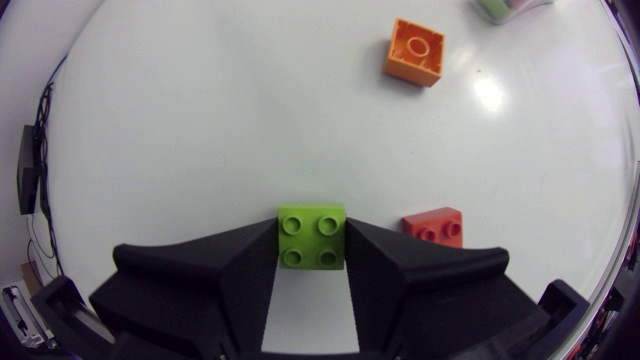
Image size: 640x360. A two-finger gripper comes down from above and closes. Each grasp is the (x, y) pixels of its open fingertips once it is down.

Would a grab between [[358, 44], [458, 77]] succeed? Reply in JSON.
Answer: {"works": true}

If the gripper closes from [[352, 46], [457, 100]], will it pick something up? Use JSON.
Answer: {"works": true}

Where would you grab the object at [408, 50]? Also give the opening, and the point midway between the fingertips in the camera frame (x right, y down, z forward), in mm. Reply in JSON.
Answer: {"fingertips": [[368, 46], [449, 74]], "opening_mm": 55, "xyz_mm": [62, -64, 120]}

